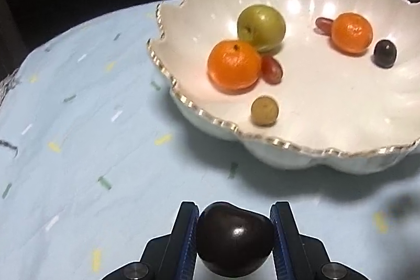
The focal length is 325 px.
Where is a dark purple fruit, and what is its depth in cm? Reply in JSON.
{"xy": [234, 240], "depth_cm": 10.5}
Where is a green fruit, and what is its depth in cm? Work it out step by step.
Pixel: (262, 27)
Edge pixels: (240, 13), (282, 40)
Size in pixels = √((282 − 240)² + (40 − 13)²) = 50 px
True size ≈ 4.8 cm
Depth = focal length × true size / size in pixels = 325 × 4.8 / 50 = 31.2 cm
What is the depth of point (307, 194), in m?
0.218
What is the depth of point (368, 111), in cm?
25.8
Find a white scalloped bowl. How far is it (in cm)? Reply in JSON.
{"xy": [343, 135], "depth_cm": 24.0}
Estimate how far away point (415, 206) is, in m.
0.203
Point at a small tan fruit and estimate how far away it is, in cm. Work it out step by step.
Pixel: (265, 110)
Edge pixels: (263, 126), (265, 95)
Size in pixels = √((265 − 263)² + (126 − 95)²) = 31 px
True size ≈ 2.4 cm
Depth = focal length × true size / size in pixels = 325 × 2.4 / 31 = 25.2 cm
